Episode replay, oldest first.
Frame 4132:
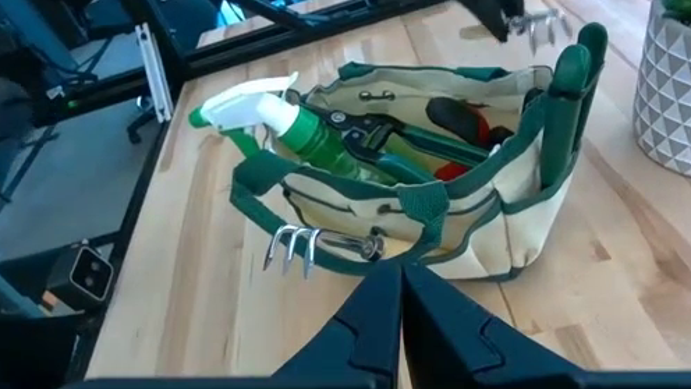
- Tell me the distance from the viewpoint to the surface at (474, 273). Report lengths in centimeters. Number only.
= 31.2
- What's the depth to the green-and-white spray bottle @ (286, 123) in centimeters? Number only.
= 31.8
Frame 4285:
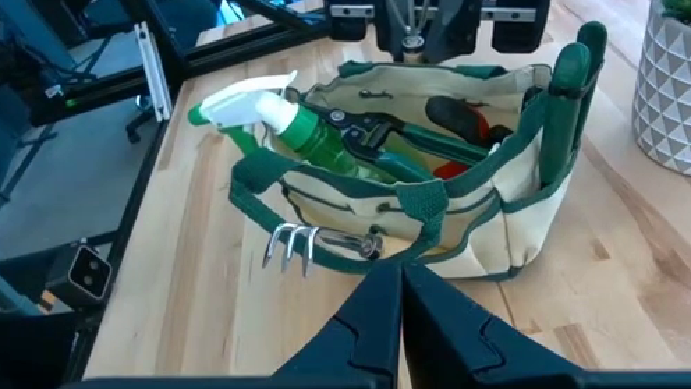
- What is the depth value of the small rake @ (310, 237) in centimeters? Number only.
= 27.4
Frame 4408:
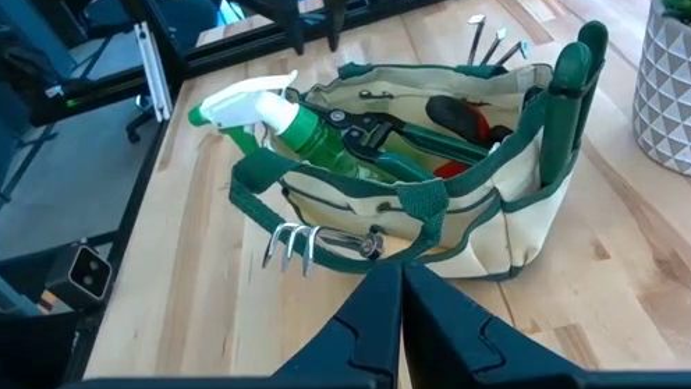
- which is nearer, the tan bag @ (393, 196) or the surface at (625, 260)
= tan bag @ (393, 196)
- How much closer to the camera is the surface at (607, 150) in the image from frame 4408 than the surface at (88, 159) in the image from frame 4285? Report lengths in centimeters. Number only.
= 207.6
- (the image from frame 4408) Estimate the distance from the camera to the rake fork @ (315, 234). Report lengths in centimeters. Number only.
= 28.0
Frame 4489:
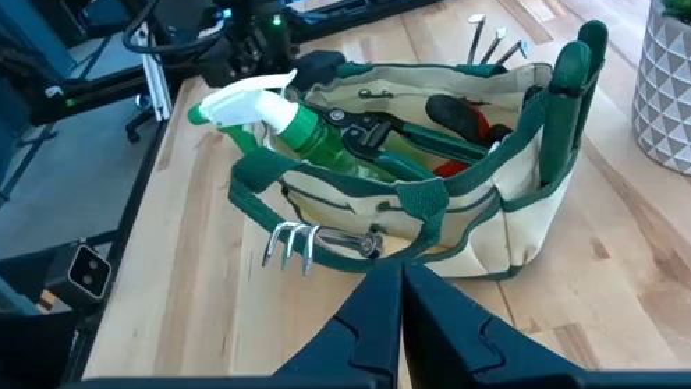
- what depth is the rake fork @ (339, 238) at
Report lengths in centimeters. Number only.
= 28.1
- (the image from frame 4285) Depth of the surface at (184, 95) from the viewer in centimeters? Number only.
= 72.9
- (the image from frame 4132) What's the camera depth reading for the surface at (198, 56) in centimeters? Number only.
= 78.2
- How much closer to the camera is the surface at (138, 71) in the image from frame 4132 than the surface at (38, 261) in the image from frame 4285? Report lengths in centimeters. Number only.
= 114.1
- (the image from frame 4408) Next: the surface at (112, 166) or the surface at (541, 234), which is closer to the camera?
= surface at (541, 234)
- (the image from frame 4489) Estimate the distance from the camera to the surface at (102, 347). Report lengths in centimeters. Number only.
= 40.9
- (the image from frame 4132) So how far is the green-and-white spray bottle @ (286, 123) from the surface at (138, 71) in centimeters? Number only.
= 59.4
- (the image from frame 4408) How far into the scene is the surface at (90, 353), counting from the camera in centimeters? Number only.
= 41.0
